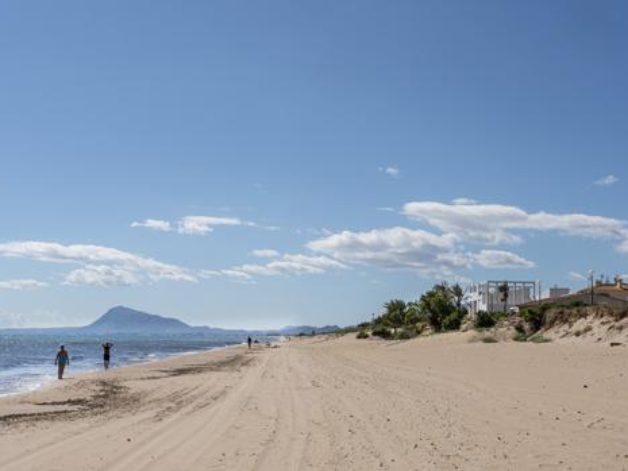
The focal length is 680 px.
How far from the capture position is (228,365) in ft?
141

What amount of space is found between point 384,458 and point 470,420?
3.83 meters

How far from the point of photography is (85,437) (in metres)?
12.0

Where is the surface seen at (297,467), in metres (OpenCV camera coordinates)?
(-0.22, 3.11, 9.11)

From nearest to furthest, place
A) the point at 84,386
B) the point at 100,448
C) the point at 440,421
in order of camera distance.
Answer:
the point at 100,448, the point at 440,421, the point at 84,386

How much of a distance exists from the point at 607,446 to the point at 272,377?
1870 centimetres

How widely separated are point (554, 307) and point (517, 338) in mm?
5682

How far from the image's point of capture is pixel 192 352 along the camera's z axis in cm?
7664

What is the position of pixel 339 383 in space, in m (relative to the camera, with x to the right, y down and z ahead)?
(0.84, 4.88, 22.35)

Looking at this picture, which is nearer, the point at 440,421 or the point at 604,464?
the point at 604,464

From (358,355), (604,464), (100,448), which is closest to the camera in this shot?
(604,464)

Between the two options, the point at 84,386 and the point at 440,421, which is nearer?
the point at 440,421

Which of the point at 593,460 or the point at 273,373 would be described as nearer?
the point at 593,460

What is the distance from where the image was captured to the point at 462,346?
4370 centimetres

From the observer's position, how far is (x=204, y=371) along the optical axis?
3507cm

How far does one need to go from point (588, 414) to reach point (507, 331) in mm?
35395

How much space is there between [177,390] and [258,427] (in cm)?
1062

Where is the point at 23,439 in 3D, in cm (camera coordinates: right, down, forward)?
(-522, 367, 1212)

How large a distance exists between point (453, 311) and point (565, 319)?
3253 centimetres

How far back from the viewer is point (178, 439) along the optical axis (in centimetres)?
1163

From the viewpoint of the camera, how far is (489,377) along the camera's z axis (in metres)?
22.6

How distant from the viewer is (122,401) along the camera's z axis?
1958 centimetres

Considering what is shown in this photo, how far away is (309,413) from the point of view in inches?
571
